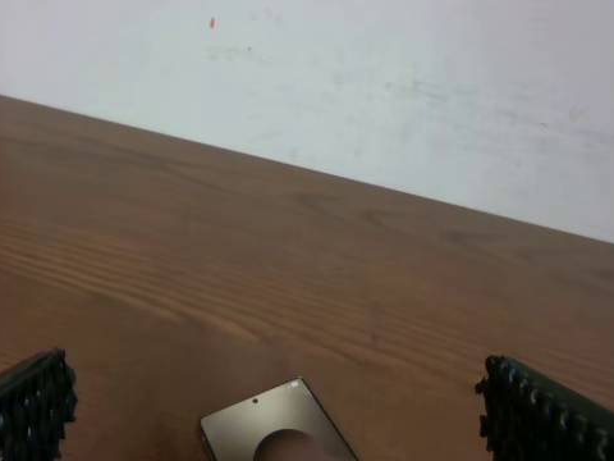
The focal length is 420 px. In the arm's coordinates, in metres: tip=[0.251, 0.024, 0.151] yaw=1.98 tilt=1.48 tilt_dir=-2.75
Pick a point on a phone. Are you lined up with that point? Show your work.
Phone: at (275, 427)
Going straight down, the gripper lands: below the picture
Offset right in the picture: about 0.025 m
Offset up in the picture: about 0.090 m
Picture right, in the arm's axes = (cos(yaw), sin(yaw)) = (cos(1.98), sin(1.98)) = (-0.398, 0.917)
Picture up, in the arm's axes = (-sin(yaw), cos(yaw)) = (-0.917, -0.398)
Move = offset right * picture right + offset up * picture up = 0.025 * (-0.398, 0.917) + 0.090 * (-0.917, -0.398) = (-0.092, -0.013) m
Target = tip + move = (0.251, 0.024) + (-0.092, -0.013) = (0.159, 0.011) m
Length of the move = sqrt((-0.092)^2 + (-0.013)^2) = 0.093 m
Lined up (within 0.02 m)? 0.093 >= 0.02, so no
